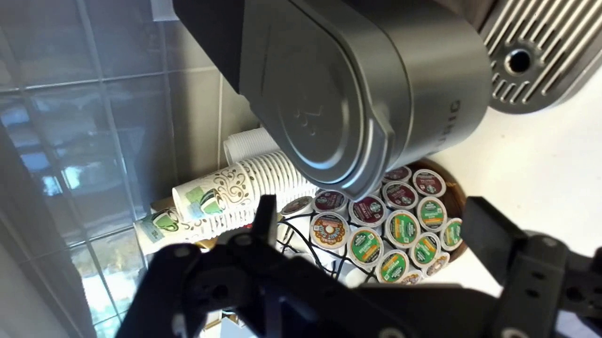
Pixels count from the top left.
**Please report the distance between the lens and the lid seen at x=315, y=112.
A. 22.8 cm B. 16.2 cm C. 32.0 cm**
A

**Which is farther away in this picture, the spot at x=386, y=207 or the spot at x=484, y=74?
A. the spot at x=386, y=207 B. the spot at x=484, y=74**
A

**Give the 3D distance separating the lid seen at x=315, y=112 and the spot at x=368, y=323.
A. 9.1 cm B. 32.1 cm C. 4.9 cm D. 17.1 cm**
D

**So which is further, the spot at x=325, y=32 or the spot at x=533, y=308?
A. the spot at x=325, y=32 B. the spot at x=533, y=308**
A

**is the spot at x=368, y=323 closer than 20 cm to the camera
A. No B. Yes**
B

